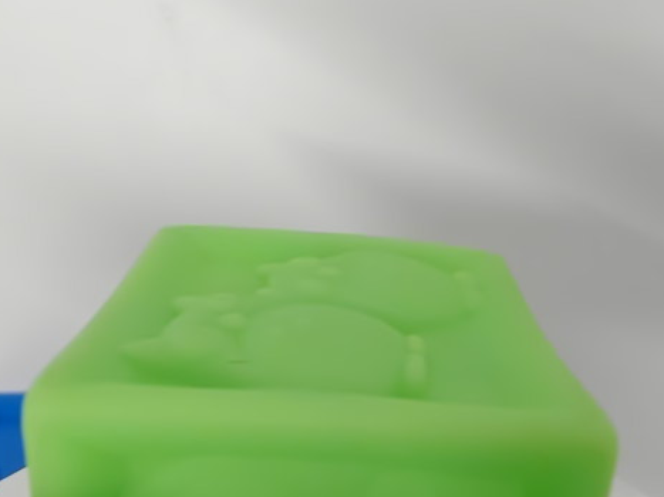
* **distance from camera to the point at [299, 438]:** 70 mm
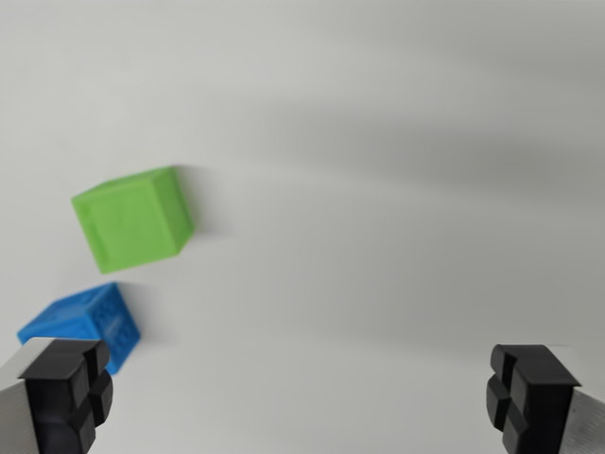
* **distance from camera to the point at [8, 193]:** 361 mm
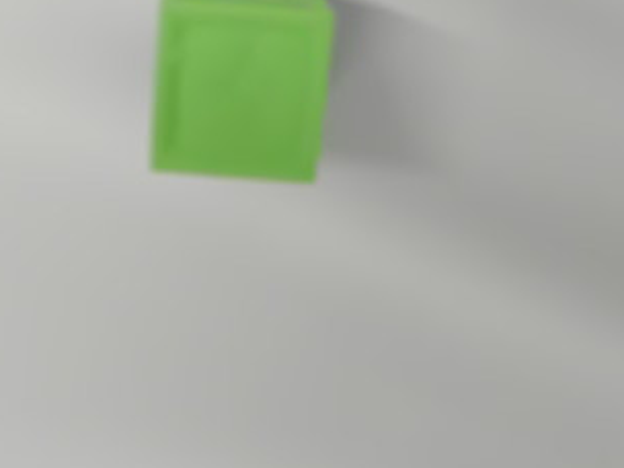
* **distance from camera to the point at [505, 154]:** 441 mm
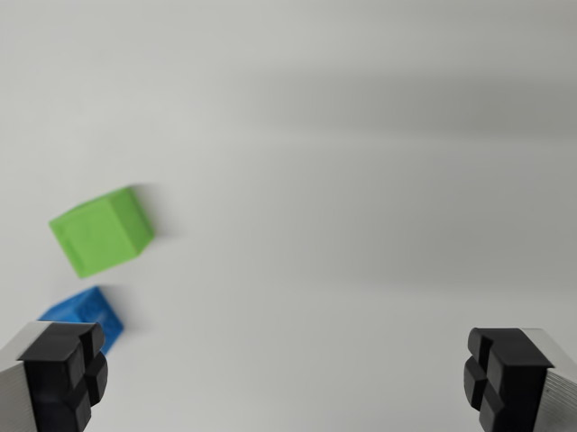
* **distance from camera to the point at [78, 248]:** 383 mm
